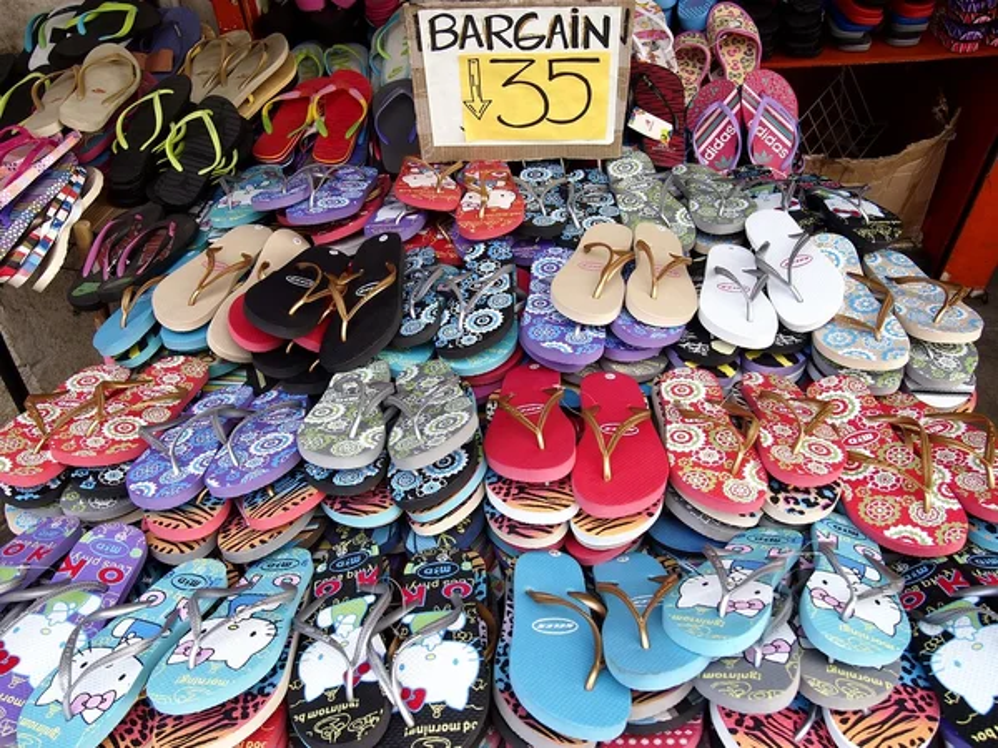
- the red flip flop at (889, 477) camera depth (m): 1.1
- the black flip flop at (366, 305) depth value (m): 1.3
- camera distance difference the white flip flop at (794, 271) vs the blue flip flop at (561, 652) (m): 0.3
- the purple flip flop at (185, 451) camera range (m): 1.2
